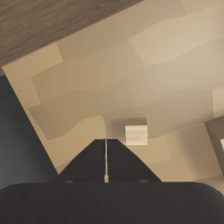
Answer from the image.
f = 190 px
**In terms of distance to the camera, which is greater: point (205, 178) or the block @ (136, 131)?**
Point (205, 178)

**How far is point (21, 7) from where the picture was taken? (in millimeters) No need to be exact.**
958 millimetres

**depth of point (69, 19) relative to point (156, 146), how much more
(in millimeters) No need to be exact.**
664 millimetres

